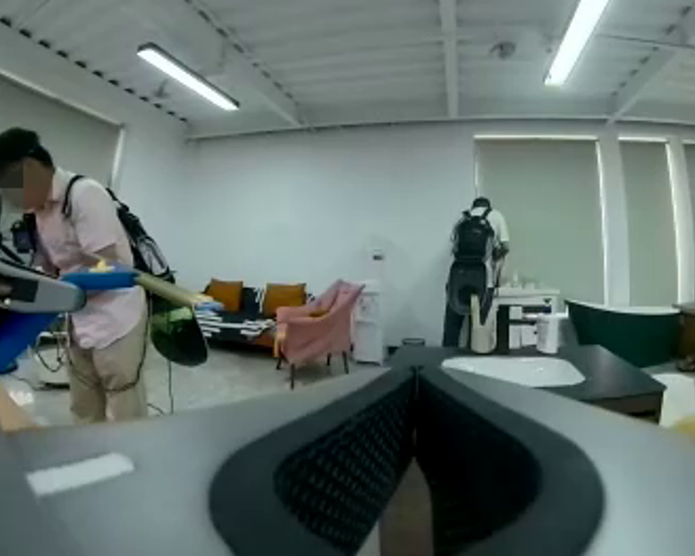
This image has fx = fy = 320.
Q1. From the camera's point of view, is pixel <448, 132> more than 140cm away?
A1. Yes

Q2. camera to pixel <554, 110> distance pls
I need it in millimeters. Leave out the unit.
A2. 2548

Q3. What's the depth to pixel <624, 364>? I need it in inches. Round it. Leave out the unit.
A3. 32

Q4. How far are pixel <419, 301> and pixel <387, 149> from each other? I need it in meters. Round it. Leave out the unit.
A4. 1.74

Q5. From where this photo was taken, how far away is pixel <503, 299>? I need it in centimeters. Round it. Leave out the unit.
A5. 264

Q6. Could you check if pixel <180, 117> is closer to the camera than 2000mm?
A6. No

